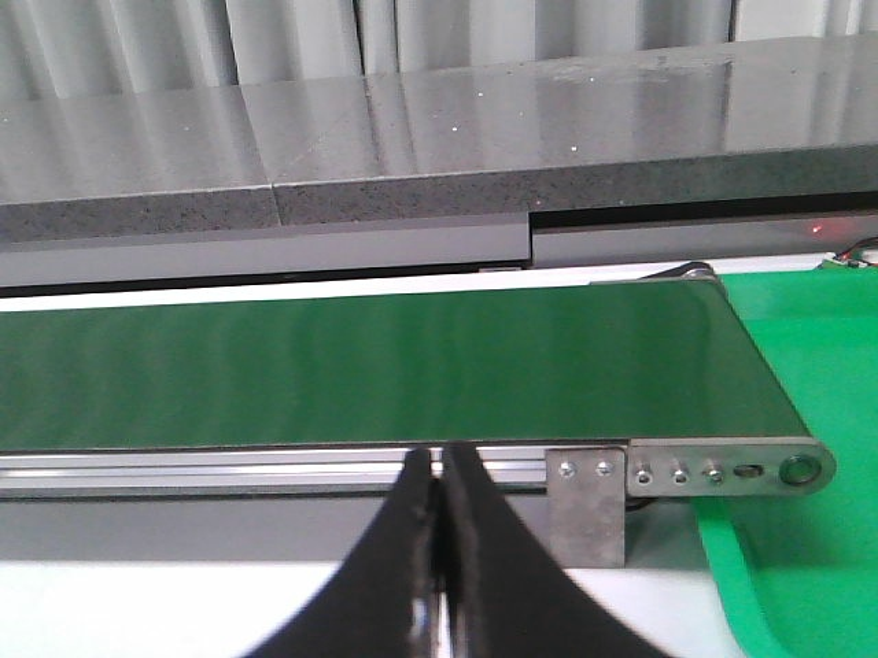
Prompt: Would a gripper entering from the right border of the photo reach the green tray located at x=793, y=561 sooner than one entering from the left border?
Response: yes

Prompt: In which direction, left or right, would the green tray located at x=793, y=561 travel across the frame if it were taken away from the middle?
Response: right

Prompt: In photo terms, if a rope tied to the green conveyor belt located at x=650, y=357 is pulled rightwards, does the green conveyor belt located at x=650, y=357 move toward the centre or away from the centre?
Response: away from the centre

